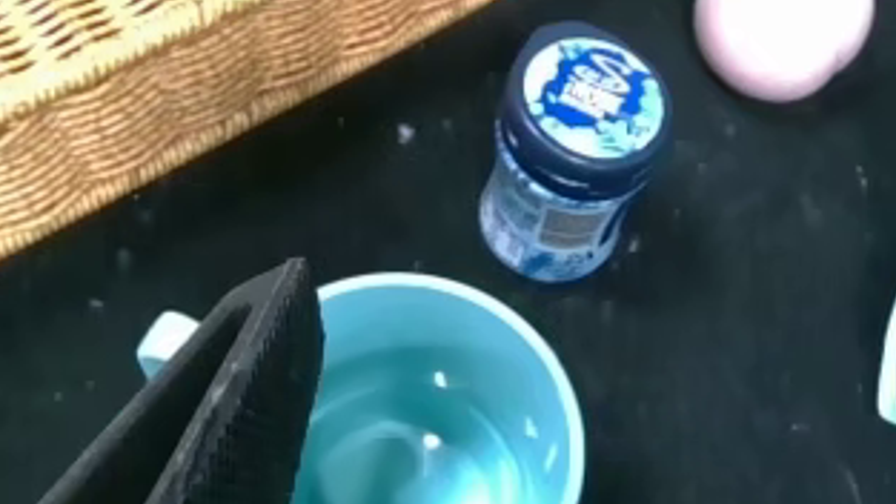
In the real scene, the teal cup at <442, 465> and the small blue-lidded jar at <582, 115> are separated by 4.5 in, point to point.
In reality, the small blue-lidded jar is 1.8 in wide.
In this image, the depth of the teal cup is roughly 11.2 in.
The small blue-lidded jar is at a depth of 10.1 in.
